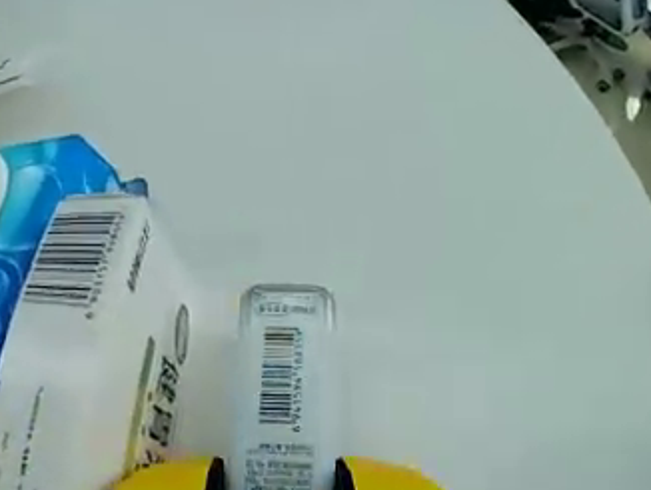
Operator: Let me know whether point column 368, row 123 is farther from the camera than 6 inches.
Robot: yes
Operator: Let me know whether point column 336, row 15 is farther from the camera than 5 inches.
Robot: yes
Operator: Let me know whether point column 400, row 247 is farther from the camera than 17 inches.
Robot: no
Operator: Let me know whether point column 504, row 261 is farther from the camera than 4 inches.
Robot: yes
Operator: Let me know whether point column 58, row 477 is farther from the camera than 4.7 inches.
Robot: no
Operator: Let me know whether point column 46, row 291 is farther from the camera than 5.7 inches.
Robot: no
